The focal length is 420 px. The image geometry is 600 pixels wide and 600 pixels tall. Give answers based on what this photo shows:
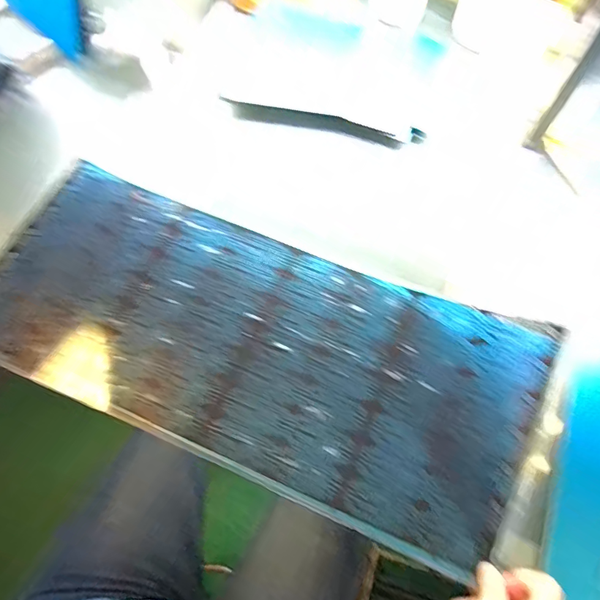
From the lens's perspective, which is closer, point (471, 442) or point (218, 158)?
point (471, 442)

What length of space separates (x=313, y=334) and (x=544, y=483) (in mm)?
262

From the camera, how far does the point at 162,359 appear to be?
444 millimetres

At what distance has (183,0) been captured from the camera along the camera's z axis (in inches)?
25.56

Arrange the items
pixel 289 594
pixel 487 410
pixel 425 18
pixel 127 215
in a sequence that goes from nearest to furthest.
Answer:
pixel 487 410 < pixel 289 594 < pixel 127 215 < pixel 425 18

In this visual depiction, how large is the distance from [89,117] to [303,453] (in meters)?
0.54

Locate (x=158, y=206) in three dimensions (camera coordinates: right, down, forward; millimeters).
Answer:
(-169, -110, 519)

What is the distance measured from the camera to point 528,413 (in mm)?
378

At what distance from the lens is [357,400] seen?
0.43 metres

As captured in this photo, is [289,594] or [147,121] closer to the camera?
[289,594]

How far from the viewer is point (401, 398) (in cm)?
42.5

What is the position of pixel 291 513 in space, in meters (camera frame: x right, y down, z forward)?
(-0.010, 0.270, 0.506)

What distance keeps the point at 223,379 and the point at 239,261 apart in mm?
140

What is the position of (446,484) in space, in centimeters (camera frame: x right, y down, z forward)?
(13.8, 17.5, 38.1)

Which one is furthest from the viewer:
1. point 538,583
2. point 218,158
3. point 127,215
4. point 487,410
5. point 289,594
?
point 218,158

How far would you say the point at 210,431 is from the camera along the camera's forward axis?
412 millimetres

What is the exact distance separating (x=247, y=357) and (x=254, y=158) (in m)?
0.28

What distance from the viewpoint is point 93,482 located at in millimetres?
547

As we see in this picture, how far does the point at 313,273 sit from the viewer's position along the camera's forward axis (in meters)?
0.49

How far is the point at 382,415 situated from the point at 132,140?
50.4cm

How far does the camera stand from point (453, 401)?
411 mm

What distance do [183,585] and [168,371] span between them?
0.27 metres

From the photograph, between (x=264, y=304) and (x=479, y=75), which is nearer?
(x=264, y=304)
